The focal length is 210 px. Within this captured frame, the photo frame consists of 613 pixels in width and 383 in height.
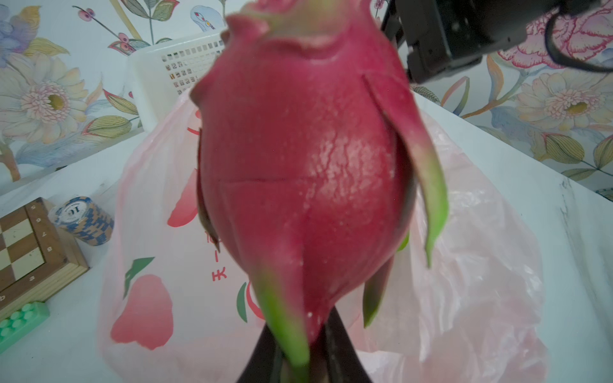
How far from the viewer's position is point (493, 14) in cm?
10.8

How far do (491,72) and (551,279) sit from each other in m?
0.368

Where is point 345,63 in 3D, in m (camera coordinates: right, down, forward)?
(0.011, -0.031, 0.058)

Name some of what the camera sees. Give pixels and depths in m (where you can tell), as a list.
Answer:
- pink plastic bag (158, 265)
- magenta dragon fruit (304, 165): 0.056 m

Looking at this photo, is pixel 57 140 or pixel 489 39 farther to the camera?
pixel 57 140

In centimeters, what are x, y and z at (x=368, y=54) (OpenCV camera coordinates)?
(1.8, -3.5, 6.1)

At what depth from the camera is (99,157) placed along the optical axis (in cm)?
36.3

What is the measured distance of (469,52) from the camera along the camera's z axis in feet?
0.393

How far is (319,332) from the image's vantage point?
0.071 metres

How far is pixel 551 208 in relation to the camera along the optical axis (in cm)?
33.0

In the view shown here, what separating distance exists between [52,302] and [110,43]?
35.6cm

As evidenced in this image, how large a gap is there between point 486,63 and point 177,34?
604mm

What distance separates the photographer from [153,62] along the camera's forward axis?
1.197ft

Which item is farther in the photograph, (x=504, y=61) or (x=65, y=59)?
(x=504, y=61)

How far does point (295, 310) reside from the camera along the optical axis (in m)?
0.063

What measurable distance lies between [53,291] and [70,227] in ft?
0.238

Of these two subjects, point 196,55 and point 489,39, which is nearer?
point 489,39

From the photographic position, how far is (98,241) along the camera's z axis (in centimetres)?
27.8
